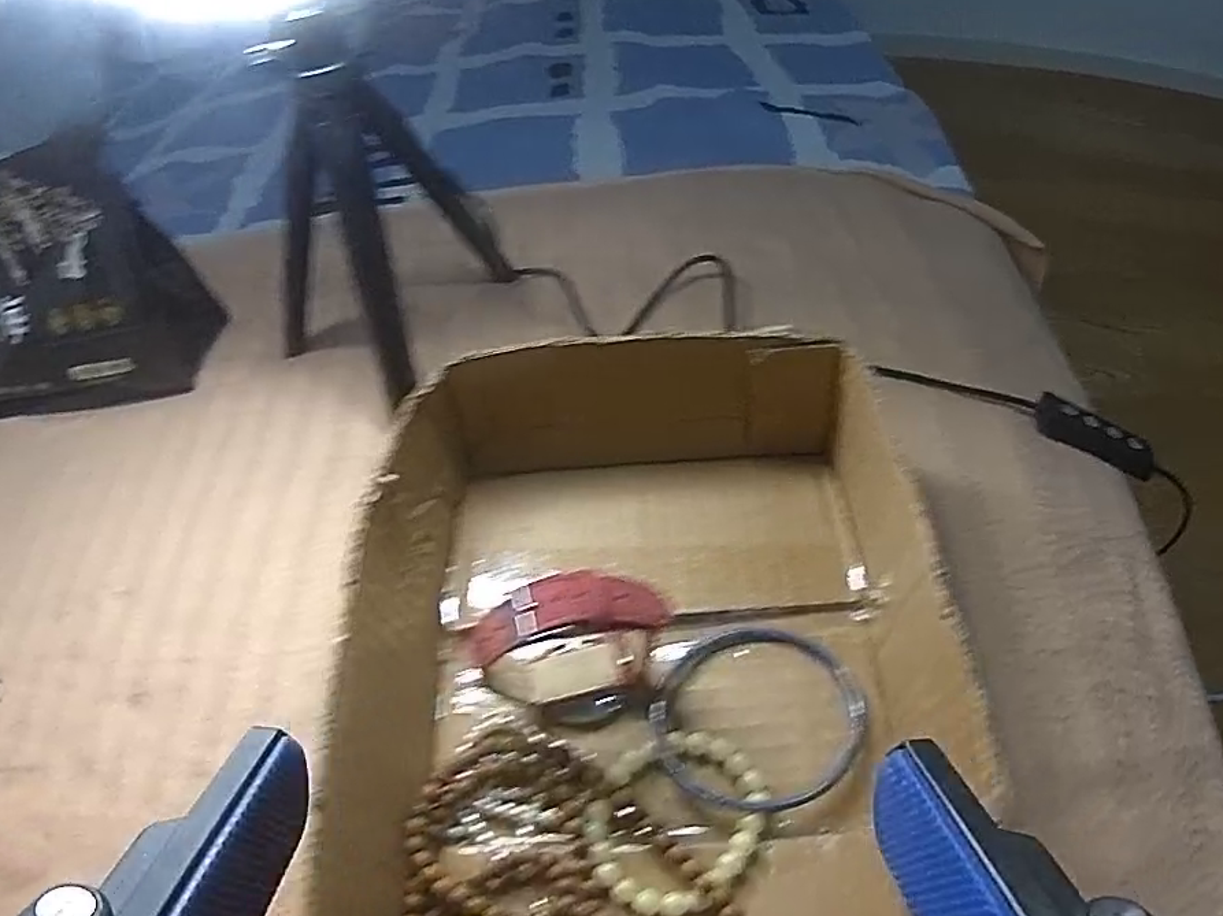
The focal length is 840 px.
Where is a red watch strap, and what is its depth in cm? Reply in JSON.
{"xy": [563, 599], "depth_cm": 24.9}
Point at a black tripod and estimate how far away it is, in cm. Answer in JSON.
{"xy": [343, 123], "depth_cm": 31.9}
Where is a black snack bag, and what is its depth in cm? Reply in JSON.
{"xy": [23, 277], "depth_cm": 39.8}
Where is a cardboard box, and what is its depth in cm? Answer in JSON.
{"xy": [738, 475], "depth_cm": 34.3}
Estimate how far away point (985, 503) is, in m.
0.33
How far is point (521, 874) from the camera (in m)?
0.25
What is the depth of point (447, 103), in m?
0.68
